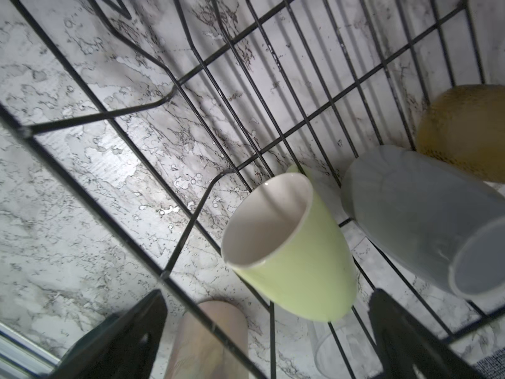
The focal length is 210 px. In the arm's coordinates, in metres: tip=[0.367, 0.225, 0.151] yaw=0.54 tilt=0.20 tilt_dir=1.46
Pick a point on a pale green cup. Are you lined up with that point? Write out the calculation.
Pale green cup: pixel (284, 248)
Going straight down, the gripper lands at: (257, 255)
Offset right in the picture ≈ 0.016 m
Offset up in the picture ≈ 0.005 m
Picture right, in the arm's axes = (cos(yaw), sin(yaw)) = (cos(0.54), sin(0.54)) = (0.858, 0.514)
Picture up, in the arm's axes = (-sin(yaw), cos(yaw)) = (-0.514, 0.858)
Move = offset right × picture right + offset up × picture up = 0.016 × (0.858, 0.514) + 0.005 × (-0.514, 0.858) = (0.011, 0.013) m
Goal = tip + move = (0.367, 0.225) + (0.011, 0.013) = (0.378, 0.238) m
Distance to move = √(0.011² + 0.013²) = 0.017 m
Lined up (within 0.02 m)? 0.017 < 0.02, so yes
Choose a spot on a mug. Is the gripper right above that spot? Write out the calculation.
Mug: pixel (430, 213)
Going straight down, the gripper lands at: (257, 255)
Offset right in the picture ≈ 0.102 m
Offset up in the picture ≈ 0.022 m
Picture right, in the arm's axes = (cos(yaw), sin(yaw)) = (cos(0.54), sin(0.54)) = (0.858, 0.514)
Picture up, in the arm's axes = (-sin(yaw), cos(yaw)) = (-0.514, 0.858)
Move = offset right × picture right + offset up × picture up = 0.102 × (0.858, 0.514) + 0.022 × (-0.514, 0.858) = (0.076, 0.071) m
Goal = tip + move = (0.367, 0.225) + (0.076, 0.071) = (0.443, 0.296) m
Distance to move = √(0.076² + 0.071²) = 0.104 m
Lined up (within 0.02 m)? 0.104 ≥ 0.02, so no
